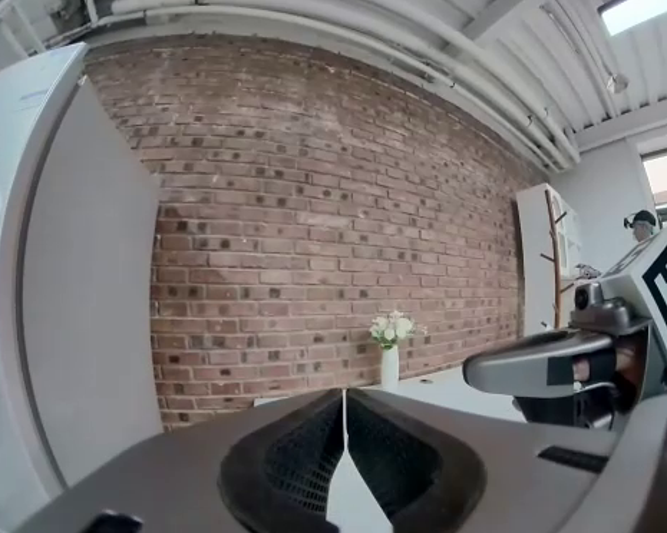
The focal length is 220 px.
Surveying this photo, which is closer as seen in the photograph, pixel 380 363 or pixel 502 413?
pixel 502 413

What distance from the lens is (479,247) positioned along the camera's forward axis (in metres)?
1.21

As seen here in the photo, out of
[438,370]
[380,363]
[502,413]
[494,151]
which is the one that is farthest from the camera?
[494,151]

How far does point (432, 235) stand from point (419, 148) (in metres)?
0.53

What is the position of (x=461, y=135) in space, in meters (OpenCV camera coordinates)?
(0.895, -0.962, 1.308)

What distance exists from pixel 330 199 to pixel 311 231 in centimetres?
16.6

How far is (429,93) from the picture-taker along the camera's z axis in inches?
49.92

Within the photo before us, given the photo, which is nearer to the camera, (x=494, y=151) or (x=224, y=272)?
(x=224, y=272)

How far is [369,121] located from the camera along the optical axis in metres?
1.04

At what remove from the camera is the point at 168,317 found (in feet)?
2.17

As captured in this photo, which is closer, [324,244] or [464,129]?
[324,244]

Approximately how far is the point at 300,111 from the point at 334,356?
1.11 meters

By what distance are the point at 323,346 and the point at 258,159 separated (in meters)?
0.80

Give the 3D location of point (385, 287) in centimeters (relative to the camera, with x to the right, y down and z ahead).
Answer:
(23.0, 9.2, 94.8)

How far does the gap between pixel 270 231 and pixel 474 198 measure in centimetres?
127.3

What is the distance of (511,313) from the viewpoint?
1.28 m

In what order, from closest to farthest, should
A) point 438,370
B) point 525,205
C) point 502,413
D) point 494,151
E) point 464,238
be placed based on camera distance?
point 502,413
point 438,370
point 464,238
point 525,205
point 494,151

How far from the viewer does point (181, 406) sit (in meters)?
0.63

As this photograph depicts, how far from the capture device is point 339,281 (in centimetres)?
88.1

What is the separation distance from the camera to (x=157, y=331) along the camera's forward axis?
2.104 feet

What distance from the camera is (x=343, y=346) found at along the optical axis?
855 mm

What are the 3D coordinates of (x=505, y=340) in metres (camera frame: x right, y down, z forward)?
(1.222, 0.507, 1.233)

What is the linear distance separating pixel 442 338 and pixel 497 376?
106.7cm
